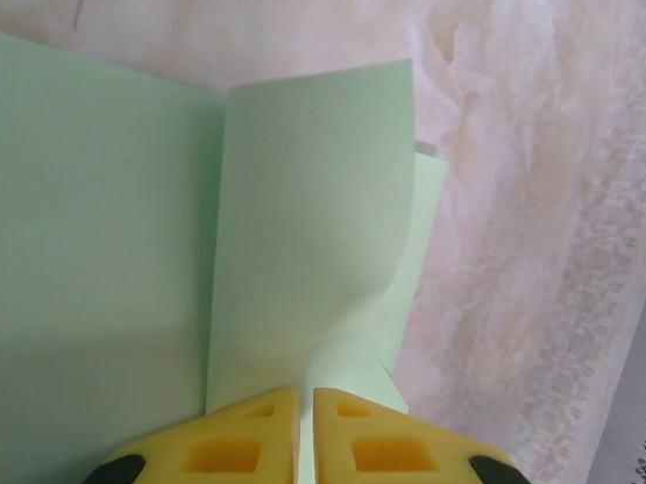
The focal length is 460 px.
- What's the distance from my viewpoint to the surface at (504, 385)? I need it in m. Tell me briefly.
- Around 0.20 meters.
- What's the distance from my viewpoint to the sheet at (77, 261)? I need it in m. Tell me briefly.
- Around 0.05 meters.
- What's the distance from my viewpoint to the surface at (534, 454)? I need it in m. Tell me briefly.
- Around 0.29 meters.
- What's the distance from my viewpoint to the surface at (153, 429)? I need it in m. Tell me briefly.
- Around 0.07 meters.
